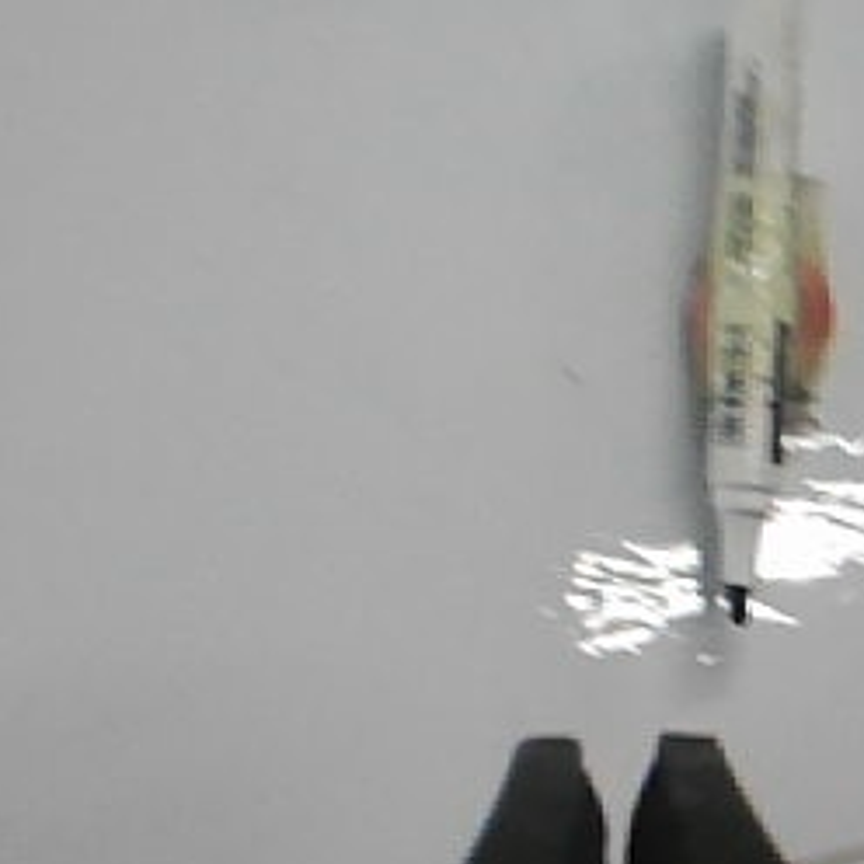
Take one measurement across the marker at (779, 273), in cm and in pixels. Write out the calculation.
Real size ≈ 2.5 cm
Edge pixels: (702, 273), (823, 273)
Apparent size = 823 − 702 = 121 px
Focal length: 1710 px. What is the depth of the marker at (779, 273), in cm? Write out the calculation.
Distance from the camera = focal length × real size ÷ apparent size = 1710 × 2.5 ÷ 121 = 35.3 cm
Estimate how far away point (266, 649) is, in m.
0.337
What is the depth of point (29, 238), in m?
0.345
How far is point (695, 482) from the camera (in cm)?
35.0
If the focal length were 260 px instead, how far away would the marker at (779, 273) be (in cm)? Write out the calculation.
Distance from the camera = focal length × real size ÷ apparent size = 260 × 2.5 ÷ 121 = 5.4 cm
